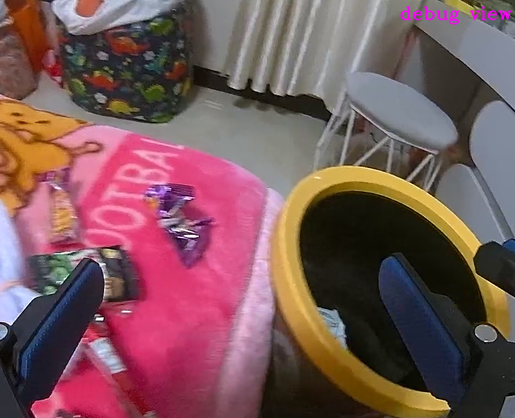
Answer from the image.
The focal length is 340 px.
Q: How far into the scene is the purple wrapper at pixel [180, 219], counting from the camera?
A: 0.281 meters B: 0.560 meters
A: A
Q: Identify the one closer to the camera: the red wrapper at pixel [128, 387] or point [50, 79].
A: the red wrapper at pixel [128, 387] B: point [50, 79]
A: A
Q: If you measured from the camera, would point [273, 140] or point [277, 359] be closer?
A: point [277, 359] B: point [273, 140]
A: A
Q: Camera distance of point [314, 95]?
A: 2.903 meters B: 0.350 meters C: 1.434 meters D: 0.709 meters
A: C
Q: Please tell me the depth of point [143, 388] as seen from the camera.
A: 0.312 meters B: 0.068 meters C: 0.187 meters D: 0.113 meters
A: C
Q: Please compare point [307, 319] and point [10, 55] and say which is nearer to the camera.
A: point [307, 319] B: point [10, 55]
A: A
